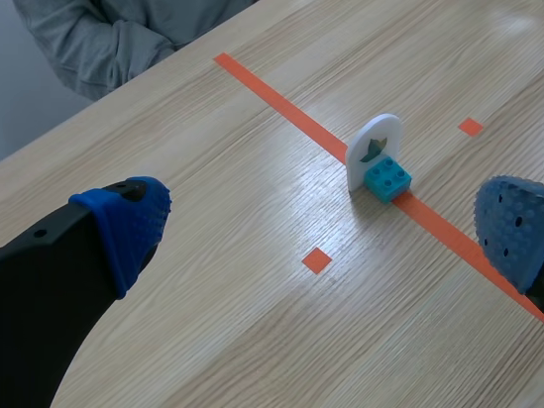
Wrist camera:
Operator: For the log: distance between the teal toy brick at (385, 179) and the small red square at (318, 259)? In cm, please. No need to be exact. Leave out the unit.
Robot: 10
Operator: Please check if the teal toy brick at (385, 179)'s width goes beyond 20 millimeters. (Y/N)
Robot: Y.
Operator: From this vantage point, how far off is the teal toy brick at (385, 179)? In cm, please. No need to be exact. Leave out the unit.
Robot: 36
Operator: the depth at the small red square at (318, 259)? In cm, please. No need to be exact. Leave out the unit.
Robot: 36
